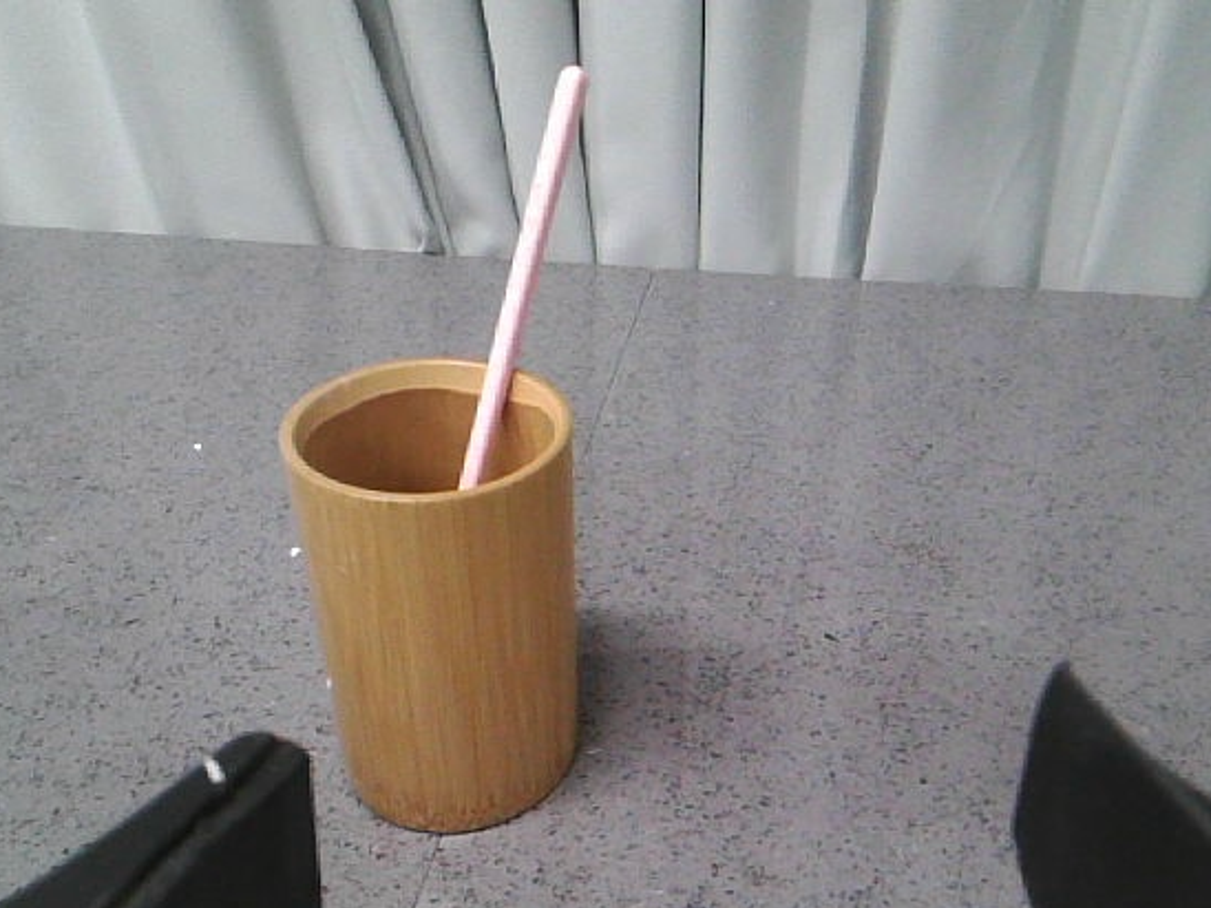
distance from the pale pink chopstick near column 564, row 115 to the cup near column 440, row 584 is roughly 13.9 centimeters
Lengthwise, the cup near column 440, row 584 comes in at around 14.9 centimeters.
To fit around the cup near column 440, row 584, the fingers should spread 7.5 centimeters.
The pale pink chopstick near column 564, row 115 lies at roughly 31.6 centimeters from the camera.
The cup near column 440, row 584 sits 29.6 centimeters from the camera.
